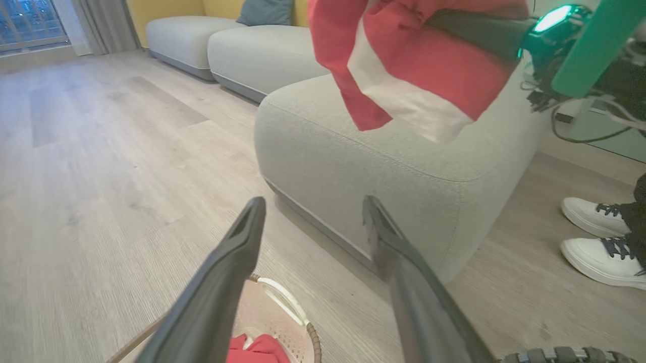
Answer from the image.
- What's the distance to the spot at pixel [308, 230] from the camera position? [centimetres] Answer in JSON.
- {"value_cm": 70.6}
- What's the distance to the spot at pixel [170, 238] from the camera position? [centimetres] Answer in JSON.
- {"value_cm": 67.1}
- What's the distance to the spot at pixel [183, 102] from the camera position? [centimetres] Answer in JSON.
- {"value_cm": 147.9}
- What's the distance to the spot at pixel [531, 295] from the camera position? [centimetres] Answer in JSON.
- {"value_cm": 55.9}
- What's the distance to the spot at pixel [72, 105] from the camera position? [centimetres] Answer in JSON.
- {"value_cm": 143.8}
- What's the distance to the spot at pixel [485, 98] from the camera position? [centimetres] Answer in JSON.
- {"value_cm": 18.1}
